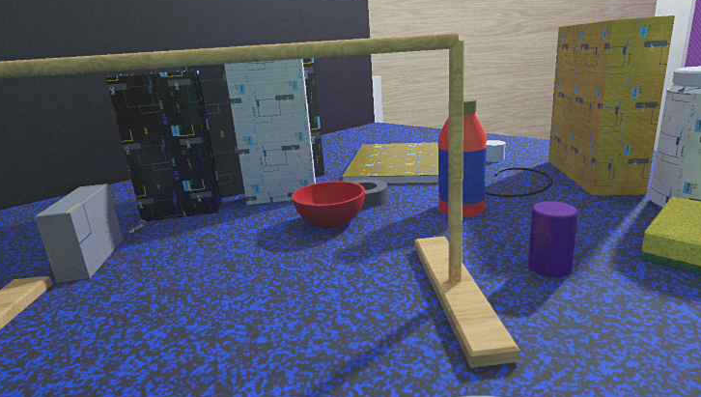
<question>What's the length of the vector from the box located at (166, 143) to the cap located at (495, 151)?</question>
<answer>Just about 477 millimeters.</answer>
<question>Please give distance of the point at (178, 210) from the point at (246, 255).</question>
<answer>roughly 163 millimeters</answer>
<question>Determine the additional camera distance of the point at (8, 17) over the box located at (166, 143).</question>
<answer>Around 90 millimeters deeper.</answer>
<question>Report the depth value at the cap located at (495, 151).</question>
<answer>The depth is 655 millimeters.</answer>
<question>How far does the point at (246, 255) lie from the point of view of this shot?</question>
<answer>Depth: 416 millimeters.</answer>
<question>What depth does the camera see the point at (178, 210) at?</question>
<answer>Maybe 527 millimeters.</answer>
<question>From the camera, how far is the point at (623, 218)?</question>
<answer>The depth is 427 millimeters.</answer>
